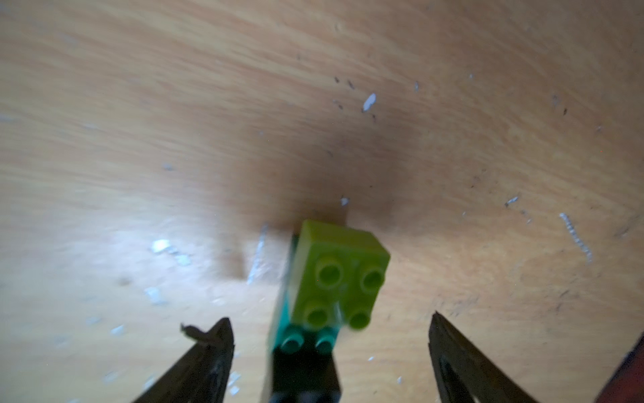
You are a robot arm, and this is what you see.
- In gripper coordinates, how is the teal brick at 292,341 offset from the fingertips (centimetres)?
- Move the gripper 1.6 cm to the left, 1.3 cm down and 0.3 cm forward.
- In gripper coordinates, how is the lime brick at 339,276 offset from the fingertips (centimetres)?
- Move the gripper 0.4 cm to the right, 3.4 cm up and 0.7 cm back.
